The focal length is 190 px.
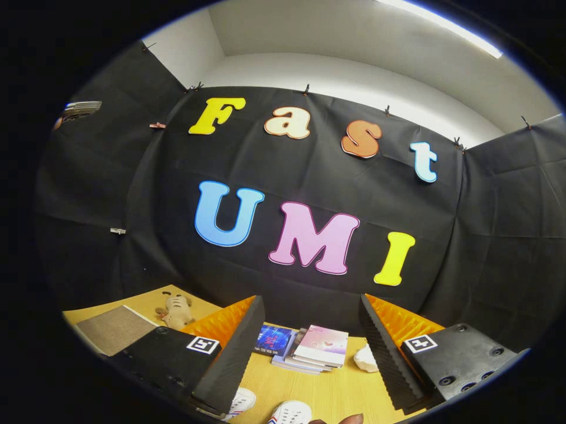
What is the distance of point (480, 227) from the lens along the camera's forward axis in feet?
1.897

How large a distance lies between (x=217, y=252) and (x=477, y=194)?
56.23 inches

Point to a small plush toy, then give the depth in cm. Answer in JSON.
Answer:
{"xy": [175, 311], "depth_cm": 56.9}

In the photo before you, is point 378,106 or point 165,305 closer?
point 165,305

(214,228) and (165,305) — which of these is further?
(214,228)

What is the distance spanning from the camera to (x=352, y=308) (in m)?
0.772

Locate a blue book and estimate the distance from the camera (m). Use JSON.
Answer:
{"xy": [273, 340], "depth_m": 0.518}

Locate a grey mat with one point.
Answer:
[112, 328]

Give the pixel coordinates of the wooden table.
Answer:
(316, 392)

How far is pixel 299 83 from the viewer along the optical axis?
1.081m

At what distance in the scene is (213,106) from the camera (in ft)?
3.560

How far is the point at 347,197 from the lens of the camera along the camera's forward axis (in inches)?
33.22

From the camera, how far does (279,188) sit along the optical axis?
90.3 cm

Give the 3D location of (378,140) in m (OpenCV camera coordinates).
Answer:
(0.479, -0.440, 0.860)

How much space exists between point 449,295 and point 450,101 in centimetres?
176.4

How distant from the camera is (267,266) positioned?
2.823ft

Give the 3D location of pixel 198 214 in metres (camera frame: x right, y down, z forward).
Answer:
(-0.448, 0.008, 0.954)

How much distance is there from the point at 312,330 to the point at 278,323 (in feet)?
0.979

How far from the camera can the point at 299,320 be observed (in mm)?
799

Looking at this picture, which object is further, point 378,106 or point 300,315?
point 378,106

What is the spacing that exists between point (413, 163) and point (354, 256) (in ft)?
2.094
